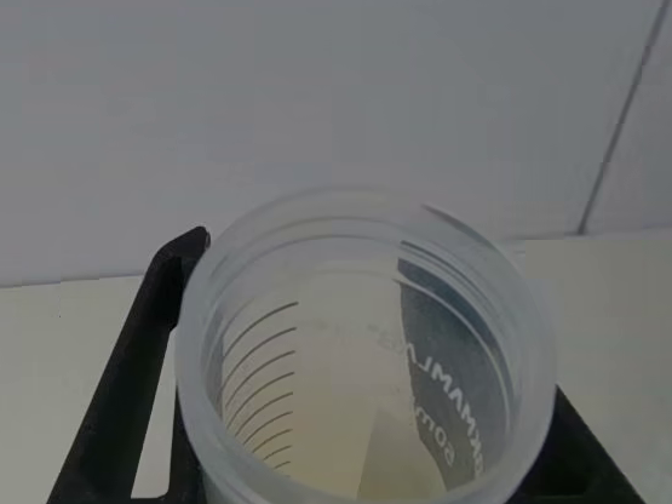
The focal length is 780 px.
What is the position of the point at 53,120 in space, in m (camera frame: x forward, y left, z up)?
(0.330, 0.123, 0.057)

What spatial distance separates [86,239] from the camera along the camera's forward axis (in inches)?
14.81

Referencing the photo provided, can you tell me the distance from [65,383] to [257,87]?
0.524 ft

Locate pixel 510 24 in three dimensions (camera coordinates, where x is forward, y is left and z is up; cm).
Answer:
(34.9, -7.3, 9.7)

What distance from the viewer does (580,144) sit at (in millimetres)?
402

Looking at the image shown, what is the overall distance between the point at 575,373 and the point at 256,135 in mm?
187

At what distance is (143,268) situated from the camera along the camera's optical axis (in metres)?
0.396

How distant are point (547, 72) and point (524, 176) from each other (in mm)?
59

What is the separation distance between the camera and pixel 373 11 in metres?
0.330

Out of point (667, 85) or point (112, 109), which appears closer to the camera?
point (112, 109)

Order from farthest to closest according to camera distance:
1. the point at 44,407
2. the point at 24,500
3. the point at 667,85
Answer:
the point at 667,85 → the point at 44,407 → the point at 24,500

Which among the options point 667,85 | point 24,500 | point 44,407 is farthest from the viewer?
point 667,85

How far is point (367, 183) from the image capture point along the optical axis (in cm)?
39.0

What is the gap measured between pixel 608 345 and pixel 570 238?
7.8 cm

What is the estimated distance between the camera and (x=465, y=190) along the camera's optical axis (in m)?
0.407

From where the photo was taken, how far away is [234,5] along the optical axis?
315 mm

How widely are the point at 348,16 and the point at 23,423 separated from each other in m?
0.224

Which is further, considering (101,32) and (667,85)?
(667,85)

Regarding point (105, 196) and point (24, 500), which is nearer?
point (24, 500)

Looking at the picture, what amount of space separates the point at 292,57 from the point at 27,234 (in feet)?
0.503

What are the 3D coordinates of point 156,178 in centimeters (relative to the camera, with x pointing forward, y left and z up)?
(36.2, 8.5, 3.4)

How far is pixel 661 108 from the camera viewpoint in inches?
15.63

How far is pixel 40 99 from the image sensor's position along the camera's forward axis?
0.323m
